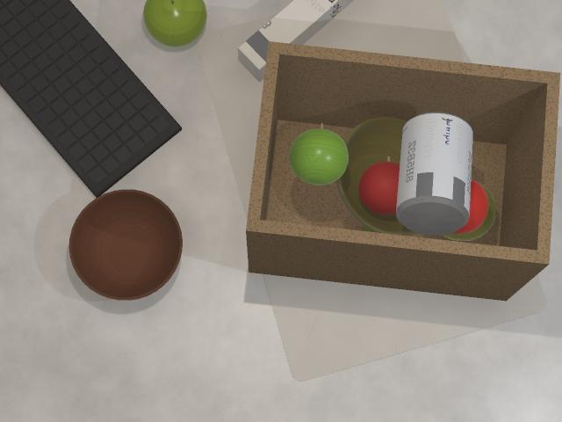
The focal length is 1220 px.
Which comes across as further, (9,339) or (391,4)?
(391,4)

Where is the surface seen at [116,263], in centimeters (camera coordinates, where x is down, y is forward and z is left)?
(6.1, 141.4, 19.1)

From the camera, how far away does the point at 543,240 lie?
1204 mm

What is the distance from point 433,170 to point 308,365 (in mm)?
299

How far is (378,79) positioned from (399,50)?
0.21 meters

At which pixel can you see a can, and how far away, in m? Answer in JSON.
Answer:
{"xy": [435, 173], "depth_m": 1.223}

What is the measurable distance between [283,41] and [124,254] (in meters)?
0.31

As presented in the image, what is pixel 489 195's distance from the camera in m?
1.38

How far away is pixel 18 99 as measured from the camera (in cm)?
144.9

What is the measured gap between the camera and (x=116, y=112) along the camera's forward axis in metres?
1.45

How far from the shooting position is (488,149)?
57.15 inches

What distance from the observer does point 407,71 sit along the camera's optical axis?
1255 mm

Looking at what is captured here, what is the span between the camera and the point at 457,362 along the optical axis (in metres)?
1.40

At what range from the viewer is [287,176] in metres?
1.44

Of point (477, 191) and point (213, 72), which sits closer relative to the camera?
point (477, 191)

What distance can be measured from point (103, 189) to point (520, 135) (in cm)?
48.3

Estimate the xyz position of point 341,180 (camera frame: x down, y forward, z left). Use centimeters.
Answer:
(-3.4, 135.4, -6.7)

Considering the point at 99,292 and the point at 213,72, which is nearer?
the point at 99,292
